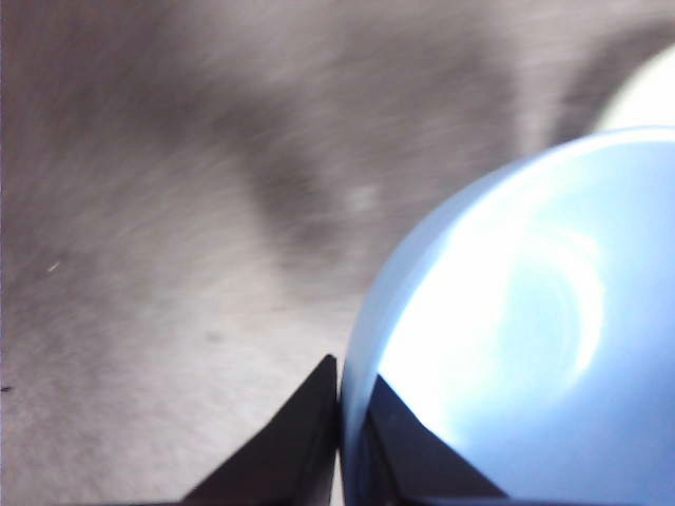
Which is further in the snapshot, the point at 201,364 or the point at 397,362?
the point at 201,364

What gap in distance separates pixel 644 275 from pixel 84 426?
204mm

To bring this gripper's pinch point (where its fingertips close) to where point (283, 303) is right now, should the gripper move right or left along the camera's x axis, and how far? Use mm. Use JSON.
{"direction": "left", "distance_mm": 28}

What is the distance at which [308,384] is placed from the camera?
0.103 metres

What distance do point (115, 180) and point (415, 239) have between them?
12.3 centimetres

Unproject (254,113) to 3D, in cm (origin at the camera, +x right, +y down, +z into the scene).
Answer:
(-3.6, -5.5, 18.9)

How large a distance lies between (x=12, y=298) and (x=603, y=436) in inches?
8.11

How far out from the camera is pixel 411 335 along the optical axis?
14.9 centimetres

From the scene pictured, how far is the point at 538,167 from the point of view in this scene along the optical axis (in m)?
0.091

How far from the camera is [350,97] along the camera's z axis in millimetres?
202

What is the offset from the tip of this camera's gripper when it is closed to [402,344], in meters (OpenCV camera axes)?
(0.017, -0.002, 0.024)

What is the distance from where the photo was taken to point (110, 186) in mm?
175

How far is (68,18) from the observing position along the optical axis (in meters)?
0.162

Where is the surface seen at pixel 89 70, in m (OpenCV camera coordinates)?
(-0.089, -0.064, 0.167)

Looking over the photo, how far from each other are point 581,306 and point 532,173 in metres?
0.087

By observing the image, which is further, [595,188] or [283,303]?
[283,303]

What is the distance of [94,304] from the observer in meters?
0.179

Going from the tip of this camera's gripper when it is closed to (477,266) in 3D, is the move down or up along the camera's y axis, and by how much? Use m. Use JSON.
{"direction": "up", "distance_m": 0.026}

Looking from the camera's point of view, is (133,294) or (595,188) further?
(133,294)

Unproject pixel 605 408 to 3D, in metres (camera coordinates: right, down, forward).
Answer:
(0.085, 0.051, 0.158)

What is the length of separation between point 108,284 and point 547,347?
0.159 meters

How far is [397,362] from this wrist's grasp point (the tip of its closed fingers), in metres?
0.028

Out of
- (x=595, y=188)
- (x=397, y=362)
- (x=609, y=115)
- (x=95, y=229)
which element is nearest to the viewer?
(x=595, y=188)

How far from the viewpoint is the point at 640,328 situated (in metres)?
0.154

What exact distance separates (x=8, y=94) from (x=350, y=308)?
0.149m

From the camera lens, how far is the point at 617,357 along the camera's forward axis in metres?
0.158

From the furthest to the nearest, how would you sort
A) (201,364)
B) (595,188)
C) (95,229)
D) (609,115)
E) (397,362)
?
(609,115)
(201,364)
(95,229)
(397,362)
(595,188)
